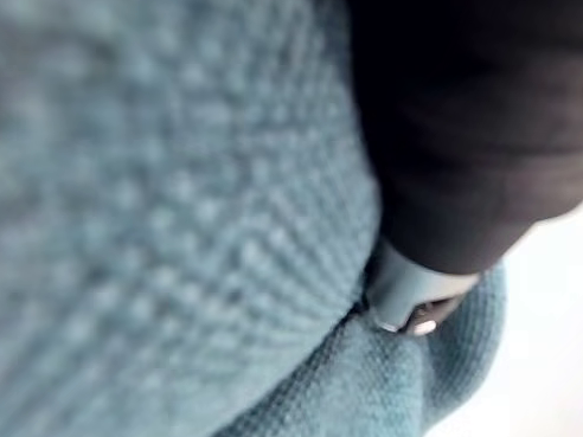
Estimate the camera's range to the spot at pixel (x=439, y=141). In centimeters, please. Roughly 5.2 cm.
Where along the depth axis is the spot at pixel (x=436, y=394), counting from the camera (centimeters)? Roughly 10.6 cm.
What's the z-distance of the spot at pixel (x=326, y=290) from the camera (centimeters)? Roughly 6.3 cm.
Using depth, how far is the spot at pixel (x=261, y=45) from the spot at pixel (x=263, y=126) (centimeters)? Roughly 1.0 cm.
If you stretched a string from the spot at pixel (x=439, y=141) straight to the spot at pixel (x=436, y=394), how long would it be (centimeters)? Roughly 8.7 cm.
What is the true 3D distance from the spot at pixel (x=326, y=290) to the spot at pixel (x=157, y=307) (centimeters)? Roughly 2.9 cm.
Let me know whether the spot at pixel (x=328, y=79) is farther from the camera than 2.5 cm. Yes.
What's the distance from my viewpoint to the spot at pixel (x=157, y=307) (centimeters)? Roughly 4.3 cm.
